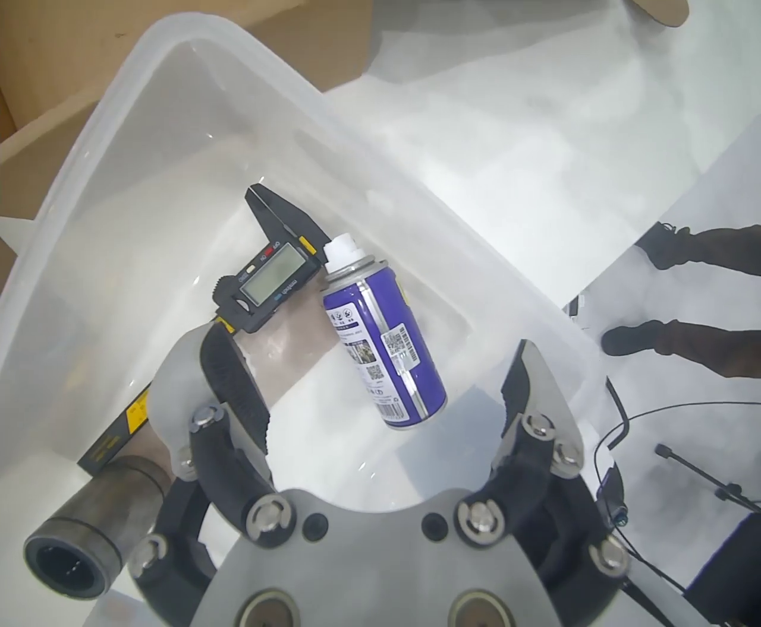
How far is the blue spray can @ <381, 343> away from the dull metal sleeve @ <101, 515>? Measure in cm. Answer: 18.7
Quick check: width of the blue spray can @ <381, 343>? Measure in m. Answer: 0.040
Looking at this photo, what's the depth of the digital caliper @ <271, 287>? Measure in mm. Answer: 166
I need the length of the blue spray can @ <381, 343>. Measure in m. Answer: 0.112
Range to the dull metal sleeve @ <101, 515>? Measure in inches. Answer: 5.8
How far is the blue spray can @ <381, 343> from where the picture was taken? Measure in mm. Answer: 149
